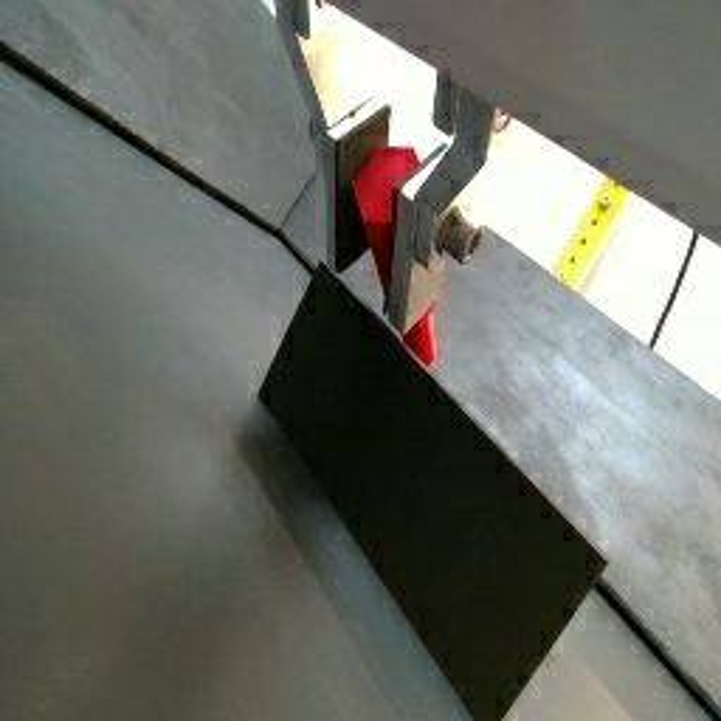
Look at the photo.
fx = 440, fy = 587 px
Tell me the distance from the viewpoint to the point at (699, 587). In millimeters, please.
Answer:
Estimated at 298 millimeters.
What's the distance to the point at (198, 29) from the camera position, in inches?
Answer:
Roughly 16.7 inches.
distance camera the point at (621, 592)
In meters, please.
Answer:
0.297 meters from the camera.
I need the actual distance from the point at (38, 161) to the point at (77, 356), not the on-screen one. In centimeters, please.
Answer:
Somewhere around 13.0 centimeters.
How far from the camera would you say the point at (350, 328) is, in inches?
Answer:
Maybe 6.3 inches.
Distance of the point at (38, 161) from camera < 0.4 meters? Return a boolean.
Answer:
True
